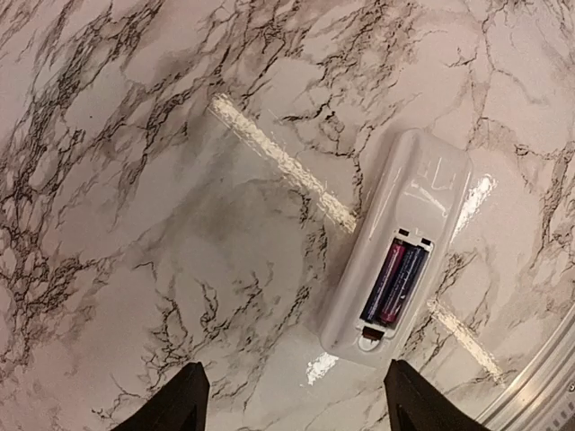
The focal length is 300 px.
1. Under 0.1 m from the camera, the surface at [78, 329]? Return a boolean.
false
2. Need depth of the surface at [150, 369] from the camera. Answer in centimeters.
about 17.7 cm
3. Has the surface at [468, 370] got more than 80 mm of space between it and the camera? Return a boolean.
true
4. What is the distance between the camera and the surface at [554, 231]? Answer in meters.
about 0.161 m
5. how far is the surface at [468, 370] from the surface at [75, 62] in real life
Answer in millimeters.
about 362 mm
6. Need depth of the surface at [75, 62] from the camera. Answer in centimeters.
about 16.6 cm
